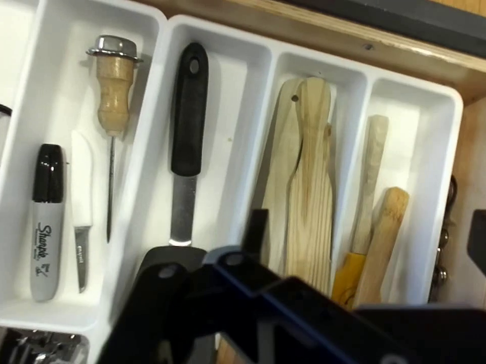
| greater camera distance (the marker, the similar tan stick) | the similar tan stick |
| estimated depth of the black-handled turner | 0.346 m |
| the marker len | 0.140 m |
